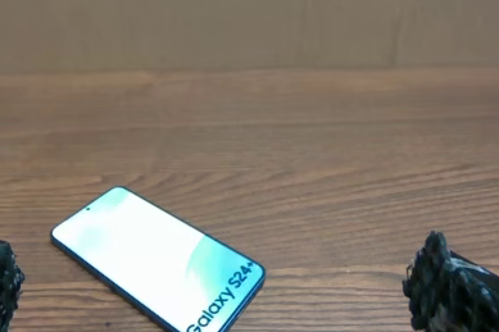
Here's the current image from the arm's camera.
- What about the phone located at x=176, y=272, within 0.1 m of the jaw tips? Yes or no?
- No.
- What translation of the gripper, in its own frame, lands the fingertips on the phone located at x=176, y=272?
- Left: 0.031 m, down: 0.153 m, forward: 0.142 m.
